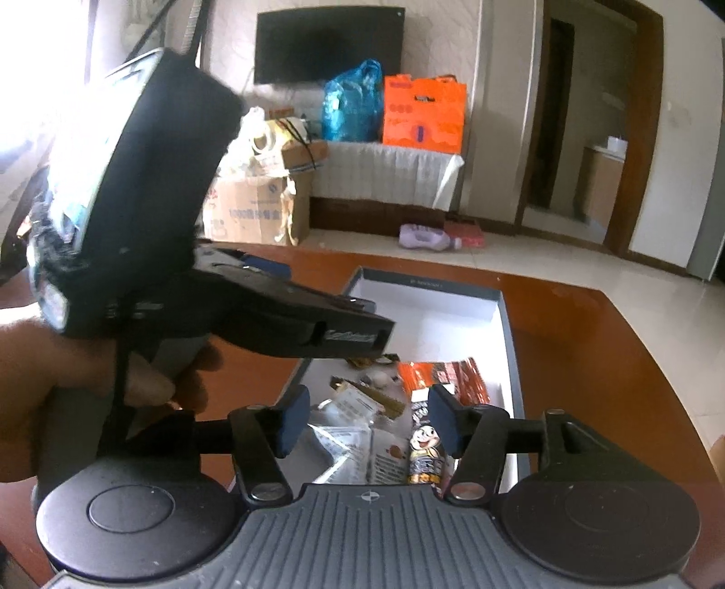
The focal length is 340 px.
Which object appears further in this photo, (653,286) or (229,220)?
(653,286)

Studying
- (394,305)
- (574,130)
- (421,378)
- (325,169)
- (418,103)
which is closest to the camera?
(421,378)

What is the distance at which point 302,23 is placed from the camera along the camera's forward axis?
1467 millimetres

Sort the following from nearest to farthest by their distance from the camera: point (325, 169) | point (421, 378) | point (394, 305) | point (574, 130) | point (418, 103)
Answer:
point (421, 378), point (394, 305), point (418, 103), point (325, 169), point (574, 130)

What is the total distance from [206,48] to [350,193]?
5.177ft

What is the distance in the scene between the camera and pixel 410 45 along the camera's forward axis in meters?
1.58

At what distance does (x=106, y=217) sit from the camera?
0.07 meters

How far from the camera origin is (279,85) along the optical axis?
1757 mm

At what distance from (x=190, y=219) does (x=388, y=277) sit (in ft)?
1.01

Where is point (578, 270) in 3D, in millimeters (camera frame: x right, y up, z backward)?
(1256, 235, -1769)

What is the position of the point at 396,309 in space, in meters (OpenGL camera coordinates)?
(0.027, 0.000, -0.375)

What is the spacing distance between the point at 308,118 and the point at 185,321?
2160 millimetres

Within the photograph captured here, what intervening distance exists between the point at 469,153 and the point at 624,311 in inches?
51.09

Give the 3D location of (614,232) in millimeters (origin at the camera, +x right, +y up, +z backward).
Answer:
(1958, 623, -2165)

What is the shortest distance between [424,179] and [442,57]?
87.2 centimetres

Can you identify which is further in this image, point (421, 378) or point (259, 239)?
point (259, 239)

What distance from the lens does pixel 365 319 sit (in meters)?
0.15

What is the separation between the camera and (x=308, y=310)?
0.421 feet

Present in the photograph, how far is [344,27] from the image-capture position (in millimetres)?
1479

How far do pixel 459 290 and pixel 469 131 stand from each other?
73.01 inches

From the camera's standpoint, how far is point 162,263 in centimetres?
8.5

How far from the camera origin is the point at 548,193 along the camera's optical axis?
10.059 ft
